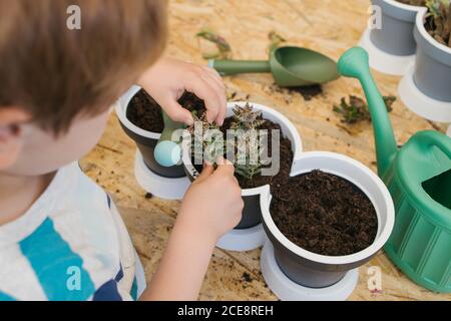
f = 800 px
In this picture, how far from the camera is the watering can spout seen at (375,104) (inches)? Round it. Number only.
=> 40
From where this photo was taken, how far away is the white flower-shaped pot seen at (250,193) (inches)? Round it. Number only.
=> 36
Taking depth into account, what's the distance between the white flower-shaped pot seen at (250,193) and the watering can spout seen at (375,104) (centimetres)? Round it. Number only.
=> 22
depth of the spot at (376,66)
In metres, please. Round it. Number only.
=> 1.25
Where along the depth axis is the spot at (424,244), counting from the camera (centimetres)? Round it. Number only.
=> 94
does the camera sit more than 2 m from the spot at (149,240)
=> nope
